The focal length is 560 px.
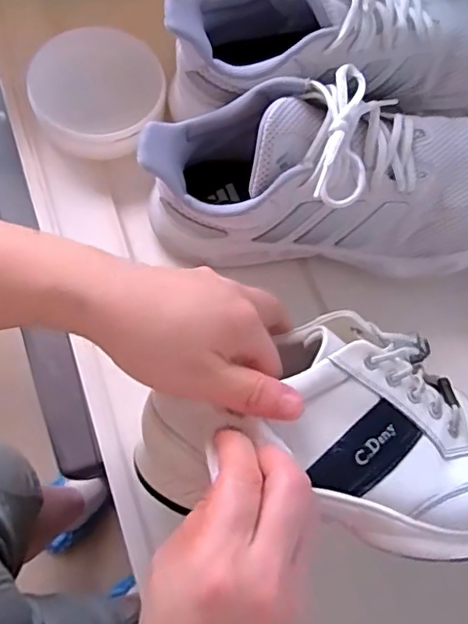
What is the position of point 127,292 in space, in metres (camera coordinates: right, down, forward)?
(-0.050, -0.010, 0.269)

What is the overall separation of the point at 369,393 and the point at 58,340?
270mm

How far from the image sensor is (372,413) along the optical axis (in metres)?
0.307

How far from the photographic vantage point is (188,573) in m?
0.250

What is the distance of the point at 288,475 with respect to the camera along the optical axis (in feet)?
0.874

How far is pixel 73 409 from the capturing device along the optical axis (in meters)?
0.461

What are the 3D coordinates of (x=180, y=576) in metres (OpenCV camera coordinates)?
(-0.022, 0.111, 0.254)

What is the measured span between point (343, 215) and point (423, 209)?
54 mm

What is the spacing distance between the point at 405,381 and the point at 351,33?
0.682 feet

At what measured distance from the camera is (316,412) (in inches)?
12.03

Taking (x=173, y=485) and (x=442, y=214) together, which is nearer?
(x=173, y=485)

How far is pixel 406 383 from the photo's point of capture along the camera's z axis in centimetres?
31.2

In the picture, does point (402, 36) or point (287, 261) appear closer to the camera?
point (402, 36)

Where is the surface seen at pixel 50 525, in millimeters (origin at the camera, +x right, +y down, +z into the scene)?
(-318, 367, 1045)

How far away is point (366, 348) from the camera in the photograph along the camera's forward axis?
1.011 ft

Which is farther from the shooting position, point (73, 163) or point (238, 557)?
point (73, 163)

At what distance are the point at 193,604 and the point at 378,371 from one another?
14.3cm

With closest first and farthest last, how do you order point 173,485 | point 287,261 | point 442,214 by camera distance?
point 173,485
point 442,214
point 287,261

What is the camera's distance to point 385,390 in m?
0.308

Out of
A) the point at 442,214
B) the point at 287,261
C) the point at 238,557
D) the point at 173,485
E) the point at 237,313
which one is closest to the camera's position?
the point at 238,557

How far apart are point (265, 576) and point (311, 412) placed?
0.089m

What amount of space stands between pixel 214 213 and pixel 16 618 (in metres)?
0.302

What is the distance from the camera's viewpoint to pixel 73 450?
0.451 metres
